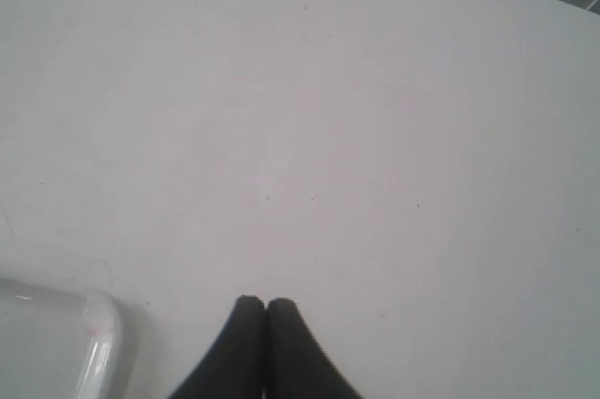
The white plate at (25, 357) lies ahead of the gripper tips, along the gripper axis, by 15 centimetres.
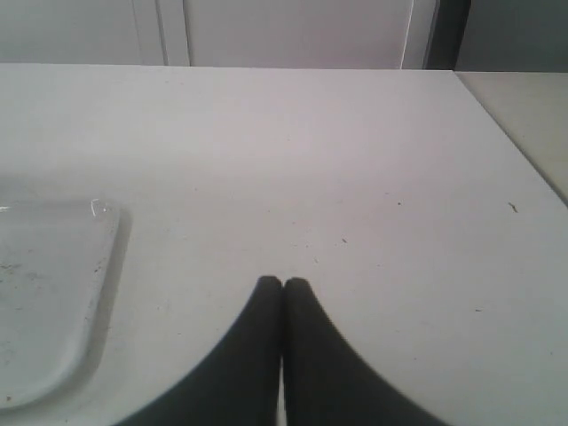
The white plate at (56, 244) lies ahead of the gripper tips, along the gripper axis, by 23 centimetres.
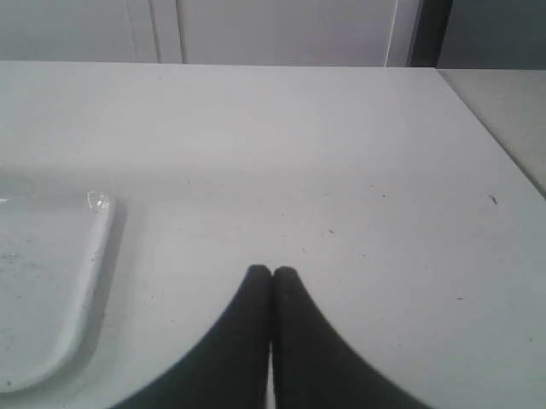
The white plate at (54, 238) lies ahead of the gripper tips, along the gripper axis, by 22 centimetres.
